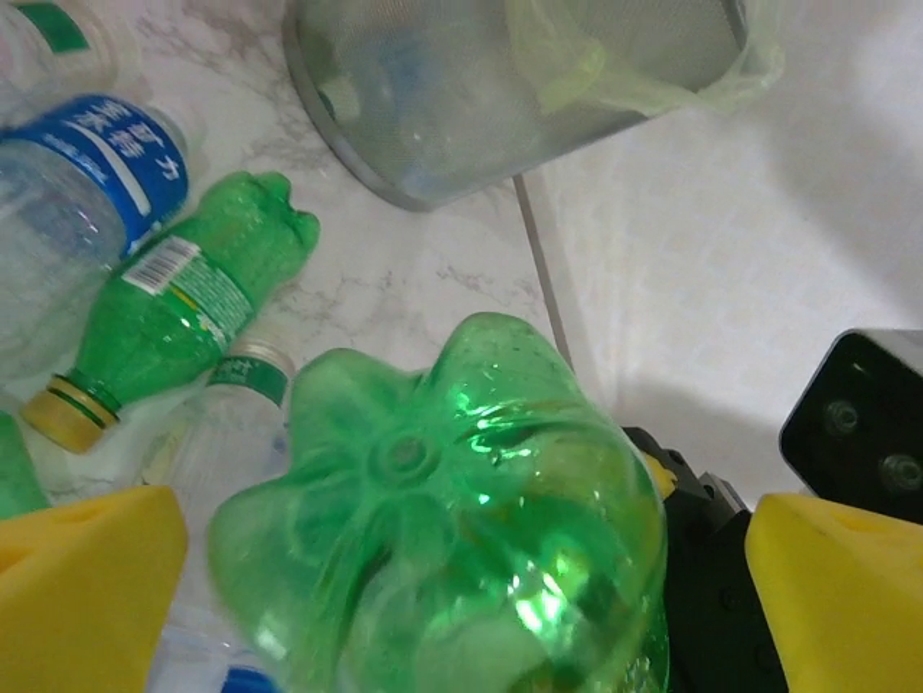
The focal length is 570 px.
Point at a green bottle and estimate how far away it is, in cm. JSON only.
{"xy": [168, 314], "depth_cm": 24.3}
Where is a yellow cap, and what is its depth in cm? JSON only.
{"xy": [62, 412], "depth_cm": 22.3}
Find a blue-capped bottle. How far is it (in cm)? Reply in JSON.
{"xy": [94, 173], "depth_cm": 22.3}
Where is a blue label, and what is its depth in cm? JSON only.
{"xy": [101, 133], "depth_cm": 23.0}
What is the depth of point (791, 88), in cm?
56.0
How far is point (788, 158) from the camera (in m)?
0.565
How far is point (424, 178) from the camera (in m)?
0.450
